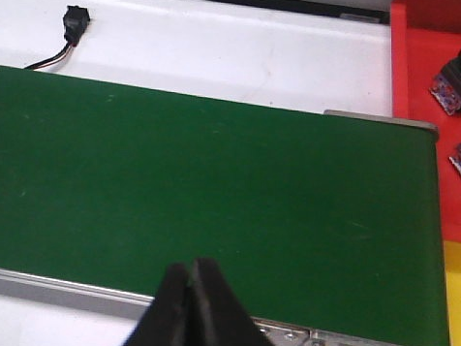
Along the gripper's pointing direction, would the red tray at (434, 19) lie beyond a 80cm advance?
No.
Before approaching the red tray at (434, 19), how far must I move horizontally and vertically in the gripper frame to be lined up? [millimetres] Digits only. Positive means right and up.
227, 44
